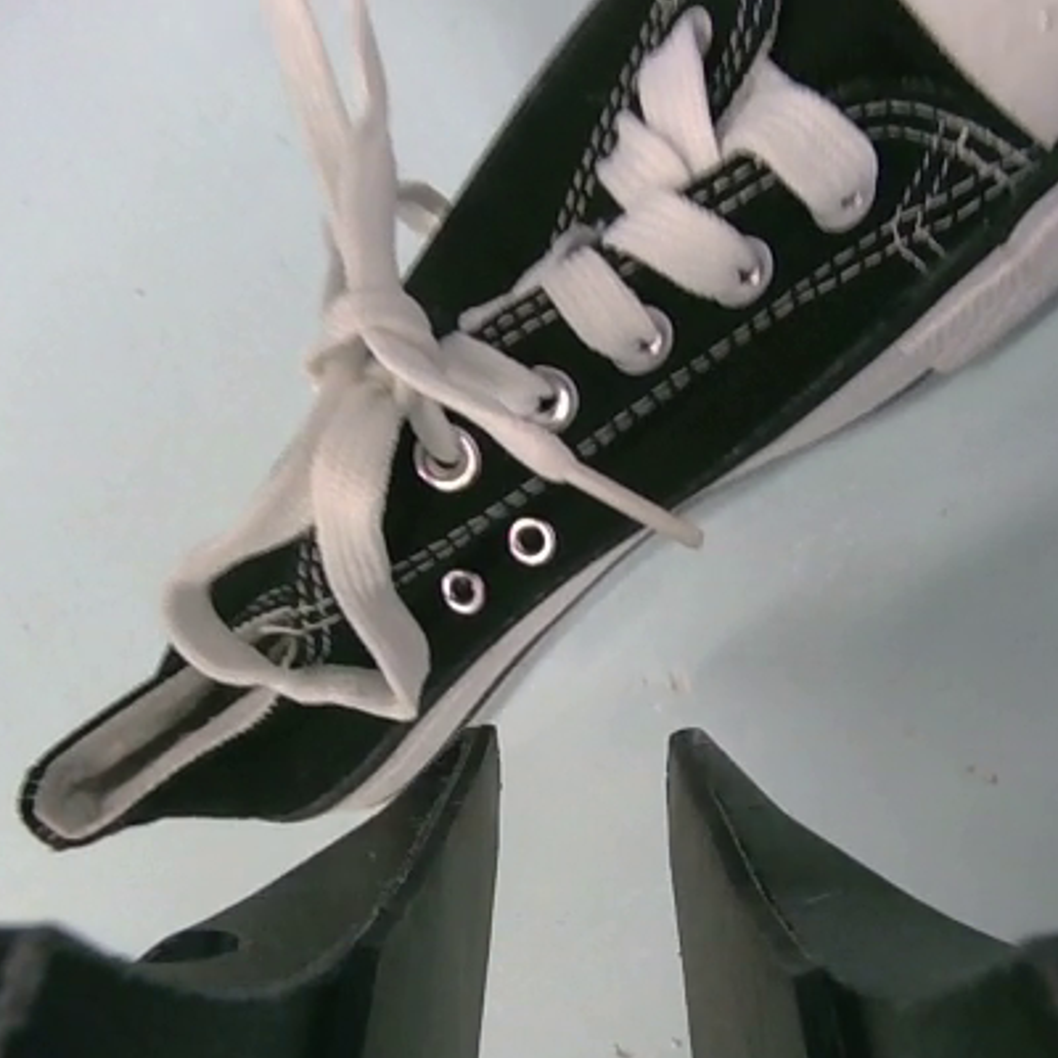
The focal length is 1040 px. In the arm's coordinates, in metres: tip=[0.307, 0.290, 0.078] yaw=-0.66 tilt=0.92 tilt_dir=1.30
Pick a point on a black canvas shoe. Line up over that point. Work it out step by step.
Black canvas shoe: pixel (763, 207)
Where the gripper would land: (724, 698)
Offset right in the picture ≈ 0.025 m
Offset up in the picture ≈ 0.075 m
Picture right, in the arm's axes = (cos(yaw), sin(yaw)) = (cos(-0.66), sin(-0.66)) = (0.790, -0.613)
Picture up, in the arm's axes = (-sin(yaw), cos(yaw)) = (0.613, 0.790)
Move = offset right × picture right + offset up × picture up = 0.025 × (0.790, -0.613) + 0.075 × (0.613, 0.790) = (0.066, 0.044) m
Target = tip + move = (0.307, 0.290) + (0.066, 0.044) = (0.373, 0.334) m
Distance to move = √(0.066² + 0.044²) = 0.079 m
Lined up before moving (within 0.02 m)? 0.079 ≥ 0.02, so no
